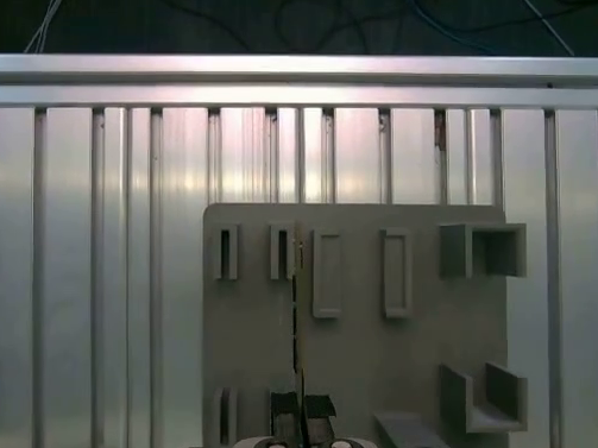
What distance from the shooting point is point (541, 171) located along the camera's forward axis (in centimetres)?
34.4

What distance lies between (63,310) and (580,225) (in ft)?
1.201

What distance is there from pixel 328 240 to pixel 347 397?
10.6cm

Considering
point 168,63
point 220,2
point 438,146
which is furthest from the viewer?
point 220,2

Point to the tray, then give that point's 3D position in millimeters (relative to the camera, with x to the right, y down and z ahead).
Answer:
(365, 344), at (44, 81, 319)

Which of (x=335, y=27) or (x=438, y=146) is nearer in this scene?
(x=438, y=146)

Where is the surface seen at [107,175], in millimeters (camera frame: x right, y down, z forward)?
(-132, -34, 317)

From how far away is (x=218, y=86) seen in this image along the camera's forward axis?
327mm

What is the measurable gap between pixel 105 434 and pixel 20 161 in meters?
0.196

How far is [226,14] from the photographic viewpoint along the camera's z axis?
3.790ft

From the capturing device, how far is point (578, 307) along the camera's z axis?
342mm

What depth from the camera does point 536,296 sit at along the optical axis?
33.9 centimetres

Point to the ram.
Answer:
(297, 296)

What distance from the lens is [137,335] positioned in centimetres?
31.2

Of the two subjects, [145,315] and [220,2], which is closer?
[145,315]

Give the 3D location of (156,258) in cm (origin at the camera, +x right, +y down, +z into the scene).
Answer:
(-9.9, 2.4, 32.0)

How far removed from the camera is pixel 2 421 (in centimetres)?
30.1

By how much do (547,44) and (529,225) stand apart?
1121 millimetres

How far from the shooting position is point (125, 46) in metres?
1.129
